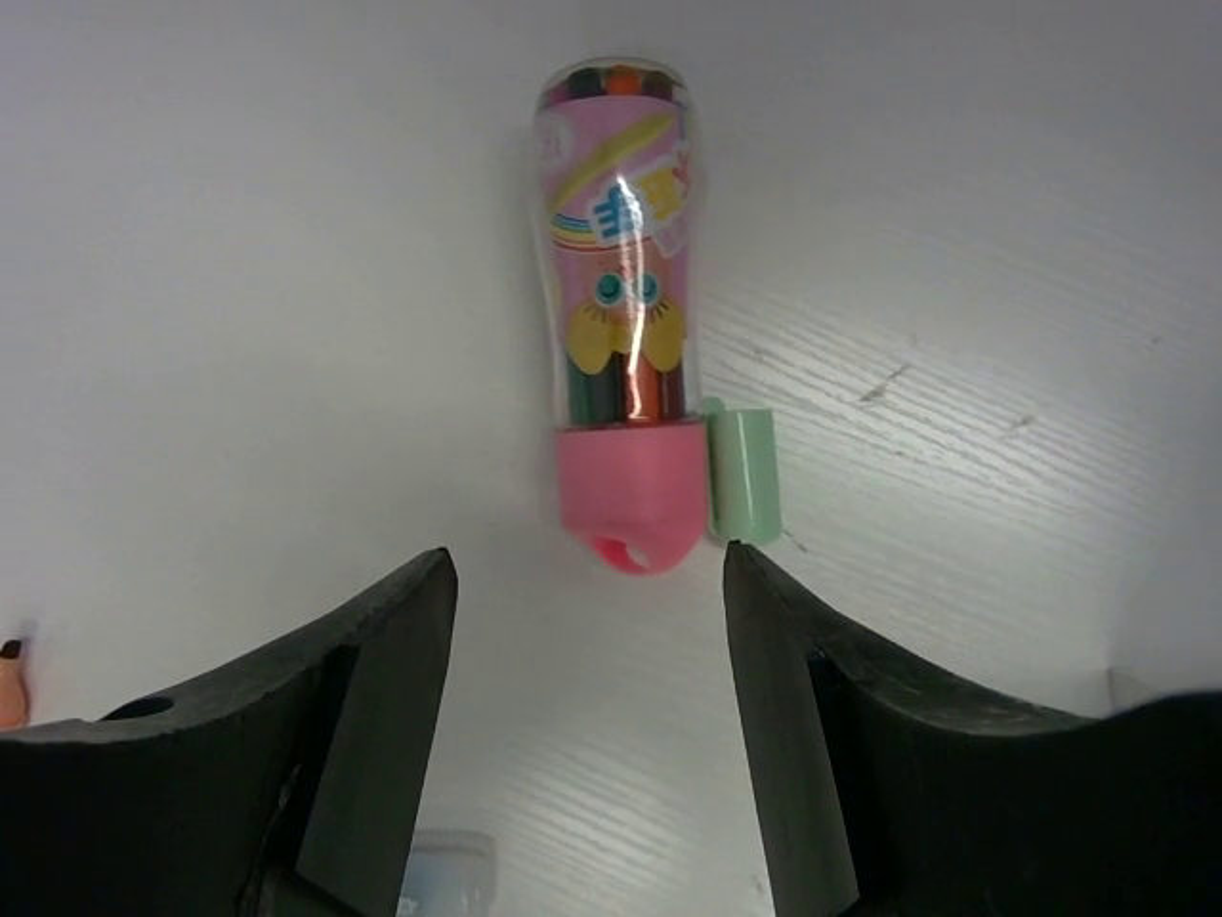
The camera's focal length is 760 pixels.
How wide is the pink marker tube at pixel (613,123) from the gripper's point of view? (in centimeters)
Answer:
That'd be about 3.7 cm.
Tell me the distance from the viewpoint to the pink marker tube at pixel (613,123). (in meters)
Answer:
The camera is 0.186 m from the pink marker tube at pixel (613,123).
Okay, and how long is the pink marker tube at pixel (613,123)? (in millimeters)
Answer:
My estimate is 132 mm.
